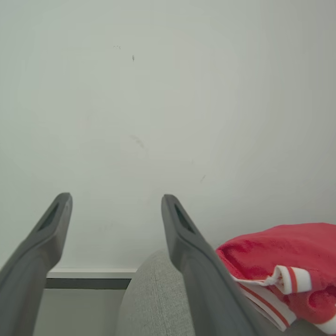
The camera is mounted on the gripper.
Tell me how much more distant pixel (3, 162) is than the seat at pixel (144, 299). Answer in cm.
16.9

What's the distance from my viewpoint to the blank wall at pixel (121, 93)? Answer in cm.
45.2

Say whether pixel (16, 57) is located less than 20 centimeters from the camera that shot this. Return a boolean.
False

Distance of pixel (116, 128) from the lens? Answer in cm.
47.2

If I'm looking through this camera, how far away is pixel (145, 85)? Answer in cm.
45.9

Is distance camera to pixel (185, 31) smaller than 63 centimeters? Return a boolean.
True

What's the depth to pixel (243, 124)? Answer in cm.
53.3

